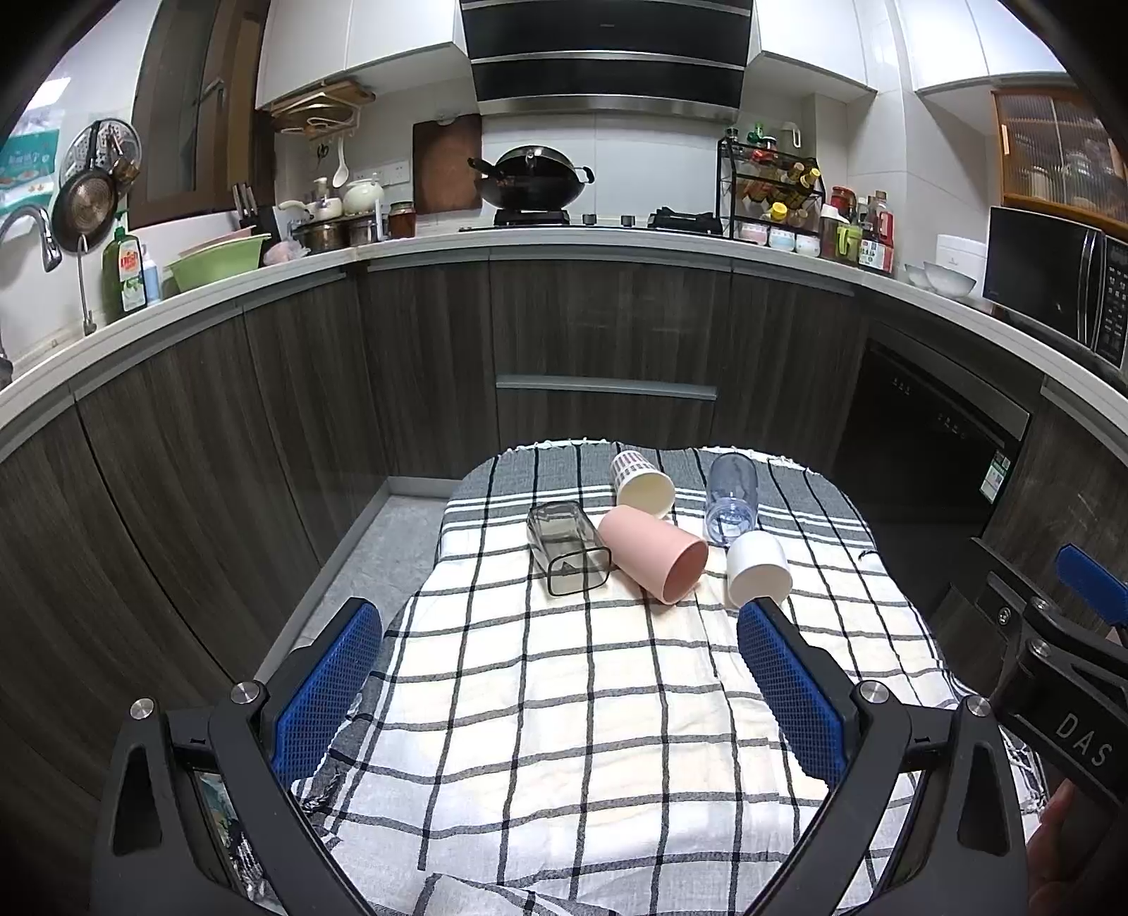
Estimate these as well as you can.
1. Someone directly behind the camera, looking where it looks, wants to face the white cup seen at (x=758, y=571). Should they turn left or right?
Right.
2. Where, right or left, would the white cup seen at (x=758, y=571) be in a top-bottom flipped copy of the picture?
Right.
